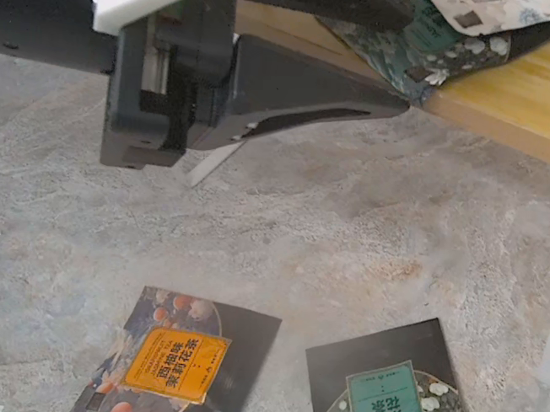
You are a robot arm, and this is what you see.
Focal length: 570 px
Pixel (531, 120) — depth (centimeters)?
18.9 cm
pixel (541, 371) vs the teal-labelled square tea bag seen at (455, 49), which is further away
Pixel (541, 371)
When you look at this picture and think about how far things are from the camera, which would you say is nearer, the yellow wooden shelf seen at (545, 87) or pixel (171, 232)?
The yellow wooden shelf seen at (545, 87)
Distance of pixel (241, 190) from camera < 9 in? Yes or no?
No
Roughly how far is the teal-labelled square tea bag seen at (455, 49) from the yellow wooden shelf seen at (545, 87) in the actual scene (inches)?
1.6 in
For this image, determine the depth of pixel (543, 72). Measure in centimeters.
20.3 cm
